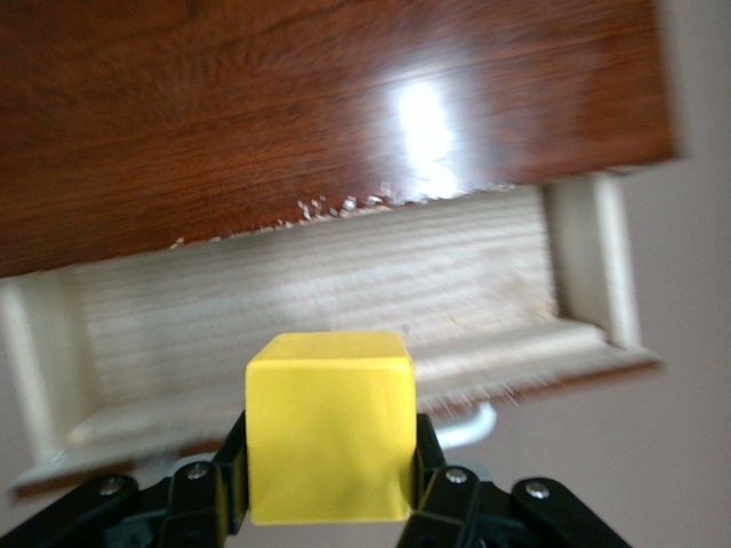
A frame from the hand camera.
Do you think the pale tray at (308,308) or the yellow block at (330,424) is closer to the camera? yellow block
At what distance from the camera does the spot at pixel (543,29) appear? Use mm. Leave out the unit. 205
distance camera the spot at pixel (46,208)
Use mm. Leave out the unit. 187
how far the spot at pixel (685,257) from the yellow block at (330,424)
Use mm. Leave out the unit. 427
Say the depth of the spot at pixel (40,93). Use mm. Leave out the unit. 185
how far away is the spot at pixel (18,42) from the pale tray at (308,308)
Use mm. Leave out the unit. 187
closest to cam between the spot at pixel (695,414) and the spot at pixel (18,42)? spot at pixel (18,42)
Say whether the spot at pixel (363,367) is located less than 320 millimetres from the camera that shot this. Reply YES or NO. YES
